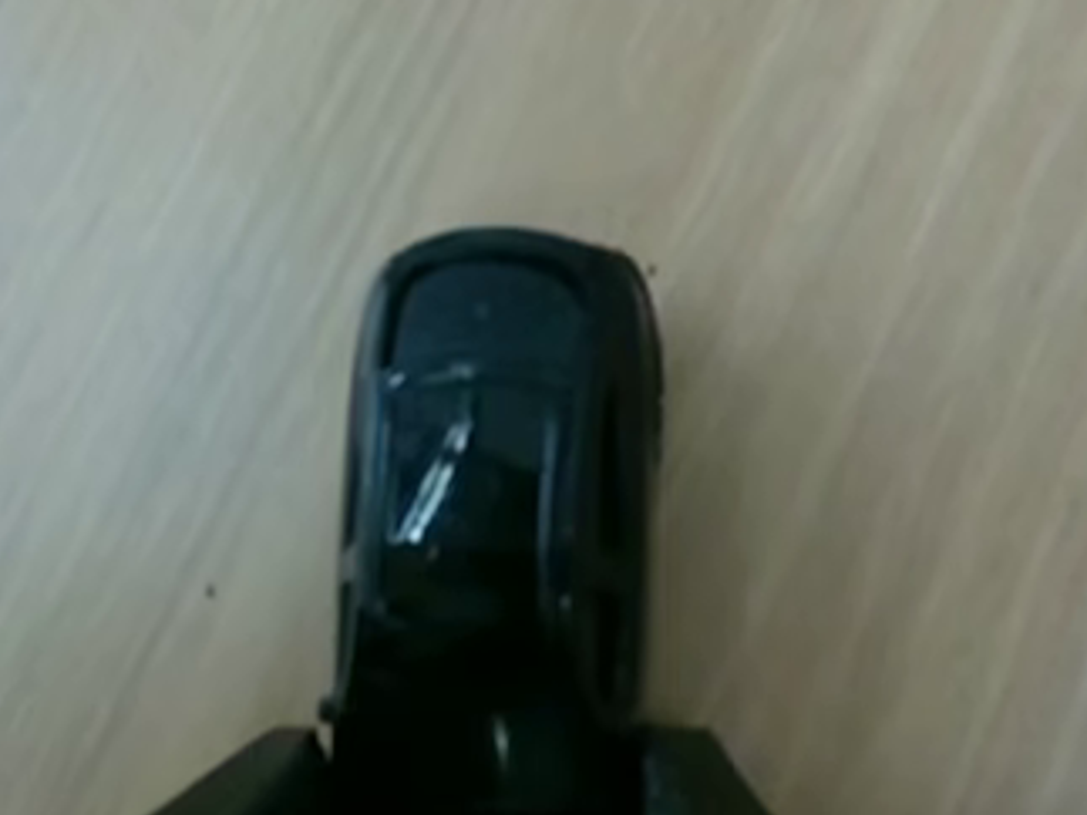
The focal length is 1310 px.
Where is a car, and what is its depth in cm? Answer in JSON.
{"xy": [499, 516], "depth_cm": 11.0}
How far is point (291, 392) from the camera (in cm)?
13.4
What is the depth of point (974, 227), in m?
0.131
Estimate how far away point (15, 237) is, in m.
0.139
